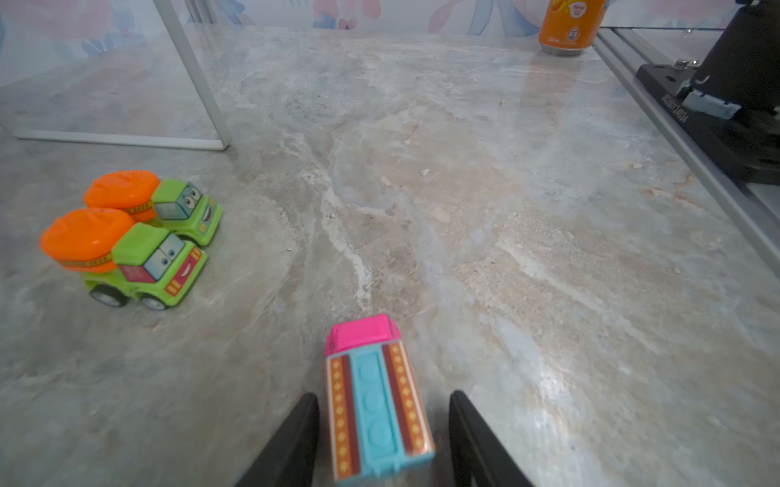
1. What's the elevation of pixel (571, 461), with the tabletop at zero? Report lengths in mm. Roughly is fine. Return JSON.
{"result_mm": 0}
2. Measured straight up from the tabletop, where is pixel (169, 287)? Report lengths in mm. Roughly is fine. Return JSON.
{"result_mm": 19}
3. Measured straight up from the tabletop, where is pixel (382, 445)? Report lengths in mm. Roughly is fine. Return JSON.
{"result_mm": 31}
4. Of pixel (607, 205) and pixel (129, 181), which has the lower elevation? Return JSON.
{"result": "pixel (607, 205)"}
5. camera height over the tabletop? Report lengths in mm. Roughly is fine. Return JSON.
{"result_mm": 118}
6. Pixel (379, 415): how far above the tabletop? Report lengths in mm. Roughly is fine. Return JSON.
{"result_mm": 31}
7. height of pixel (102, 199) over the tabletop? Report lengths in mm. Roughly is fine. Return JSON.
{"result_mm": 44}
